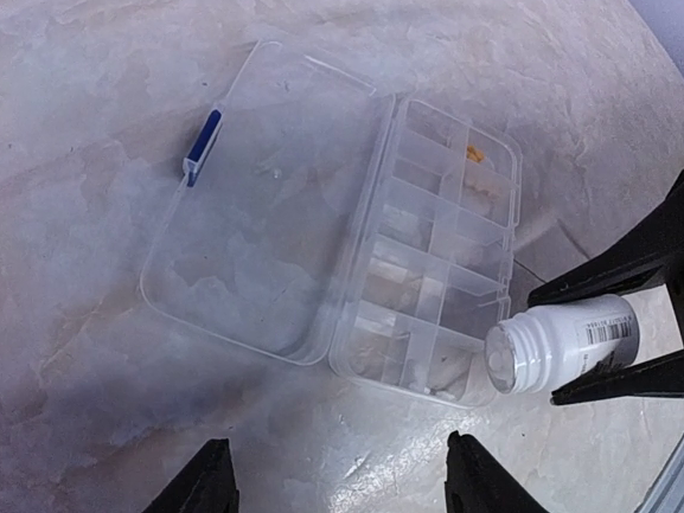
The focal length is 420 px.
Pick the farther one: the surface at 165,126 or the surface at 595,190.
=> surface at 595,190
Pick the farther one: the surface at 262,430 or the surface at 443,174.
=> surface at 443,174
Pick the farther one: the surface at 379,181 or the surface at 538,26.
=> surface at 538,26
How far away from the viewer does the surface at 531,161 sit in inches?
=> 8.5
How far is the surface at 165,126 to the surface at 443,174 in inches?
=> 5.0
